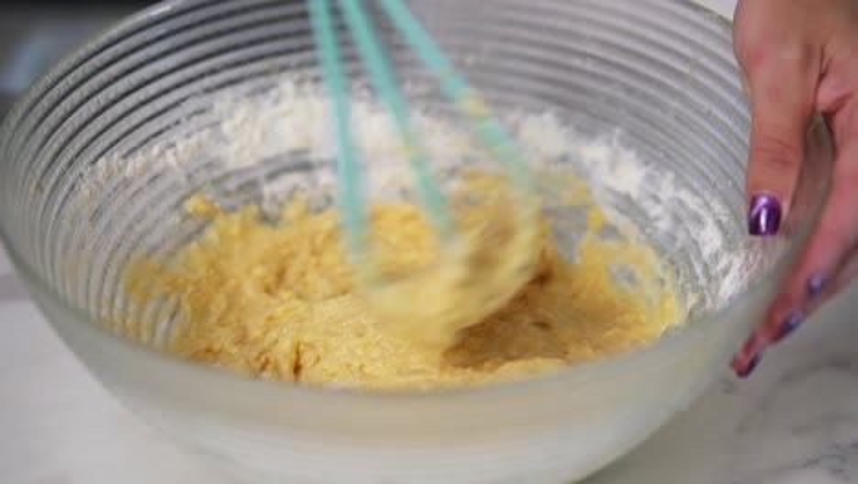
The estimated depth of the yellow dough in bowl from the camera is 49.5cm.
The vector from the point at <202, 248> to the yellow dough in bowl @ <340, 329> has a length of 6.7cm.
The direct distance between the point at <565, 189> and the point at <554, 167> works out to 0.8cm.
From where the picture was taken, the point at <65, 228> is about 48.1cm away.
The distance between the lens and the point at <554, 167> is 55.3cm.
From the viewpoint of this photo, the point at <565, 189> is 55.1cm away.
